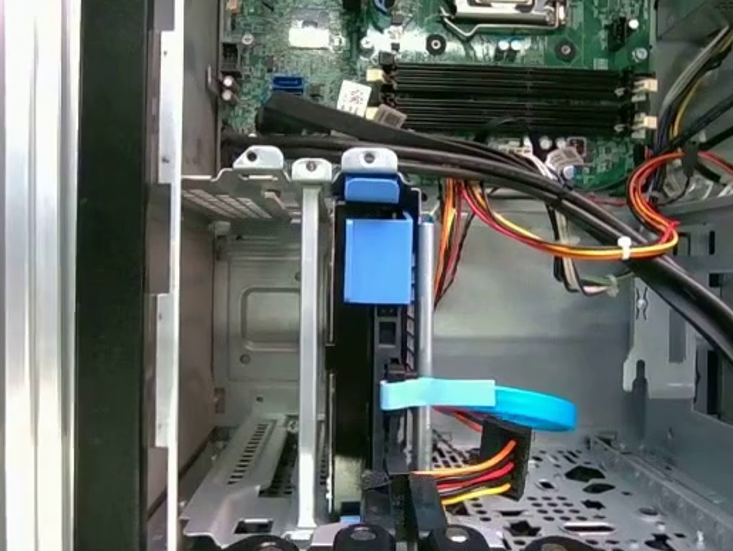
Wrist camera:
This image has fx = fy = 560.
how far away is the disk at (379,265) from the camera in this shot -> Maybe 17.5 centimeters.
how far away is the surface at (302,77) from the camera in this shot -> Maybe 30.9 centimeters.
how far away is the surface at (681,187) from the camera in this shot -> Maybe 31.4 centimeters.
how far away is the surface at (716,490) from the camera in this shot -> Maybe 26.3 centimeters.
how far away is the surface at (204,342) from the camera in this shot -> Maybe 29.9 centimeters.
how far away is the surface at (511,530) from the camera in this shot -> Maybe 22.3 centimeters.
